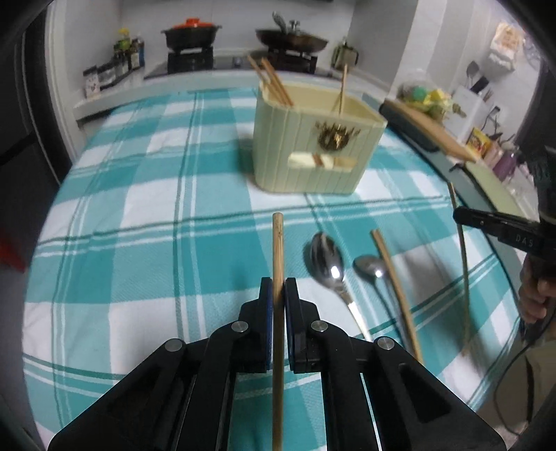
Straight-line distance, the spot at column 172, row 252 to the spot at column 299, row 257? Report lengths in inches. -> about 5.5 in
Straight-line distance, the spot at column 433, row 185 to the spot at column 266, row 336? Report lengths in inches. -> about 20.2 in
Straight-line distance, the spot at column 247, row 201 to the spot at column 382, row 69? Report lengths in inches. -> about 39.8 in
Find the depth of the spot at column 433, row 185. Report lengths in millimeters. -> about 396 mm
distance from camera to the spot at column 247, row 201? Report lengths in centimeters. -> about 27.4 cm
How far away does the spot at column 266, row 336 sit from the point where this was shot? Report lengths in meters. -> about 0.070 m
